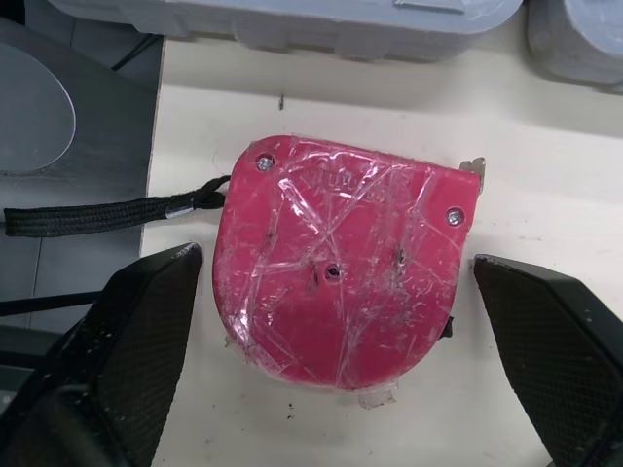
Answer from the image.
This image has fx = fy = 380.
> Where in the image can you see a tape measure?
[341, 264]
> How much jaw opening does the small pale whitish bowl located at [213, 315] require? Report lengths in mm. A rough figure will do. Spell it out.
Small pale whitish bowl not visible
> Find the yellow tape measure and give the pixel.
Not visible
